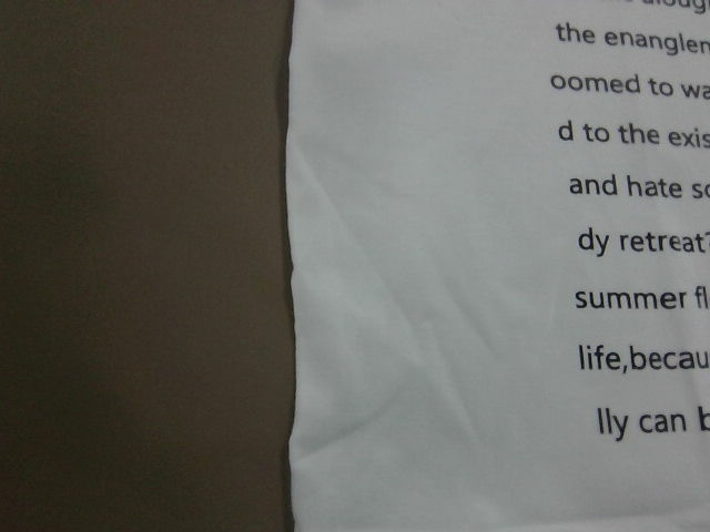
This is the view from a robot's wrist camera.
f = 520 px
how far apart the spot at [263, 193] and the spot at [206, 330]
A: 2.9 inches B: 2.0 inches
B
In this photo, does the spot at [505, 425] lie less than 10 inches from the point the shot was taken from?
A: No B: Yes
B
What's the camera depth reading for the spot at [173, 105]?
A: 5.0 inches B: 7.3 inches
B
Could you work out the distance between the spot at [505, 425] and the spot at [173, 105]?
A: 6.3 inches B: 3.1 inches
A
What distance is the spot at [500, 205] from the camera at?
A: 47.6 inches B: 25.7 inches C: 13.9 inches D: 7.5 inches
D
